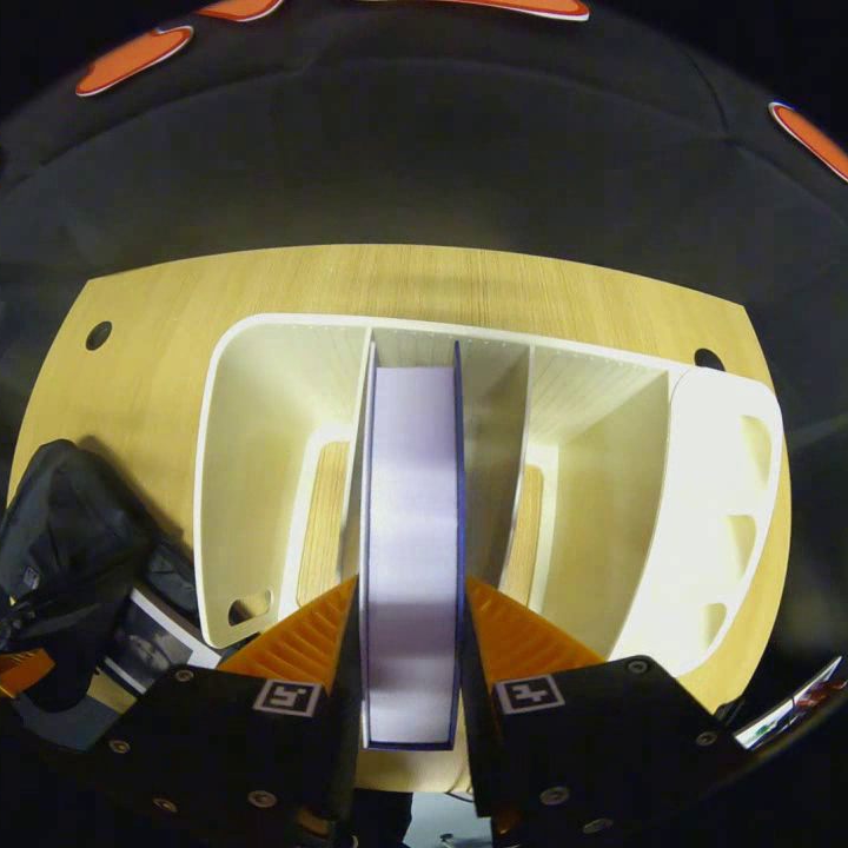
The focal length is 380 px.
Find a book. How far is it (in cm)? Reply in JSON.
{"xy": [409, 518], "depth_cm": 14.1}
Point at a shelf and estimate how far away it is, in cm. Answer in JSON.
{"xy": [257, 389], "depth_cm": 22.8}
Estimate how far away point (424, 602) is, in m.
0.130
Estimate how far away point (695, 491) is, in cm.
15.7
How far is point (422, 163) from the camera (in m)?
0.249
